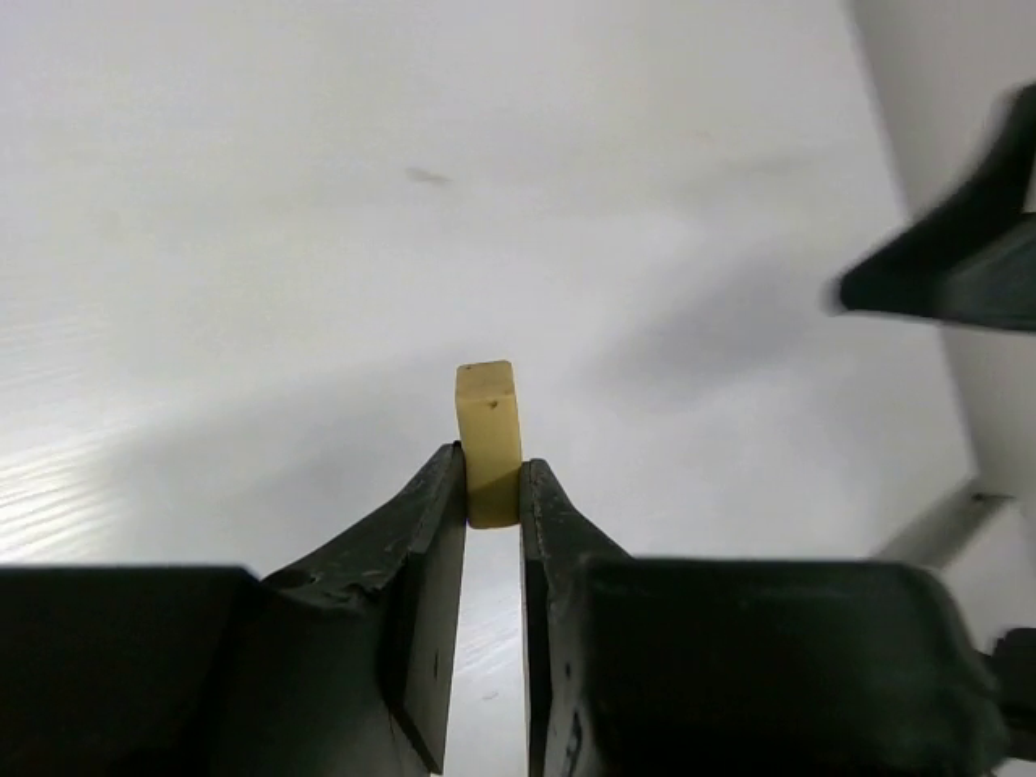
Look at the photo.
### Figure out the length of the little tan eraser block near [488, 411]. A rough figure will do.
37 mm

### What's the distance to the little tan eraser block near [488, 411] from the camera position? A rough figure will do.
133 mm

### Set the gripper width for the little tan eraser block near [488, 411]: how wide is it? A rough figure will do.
12 mm

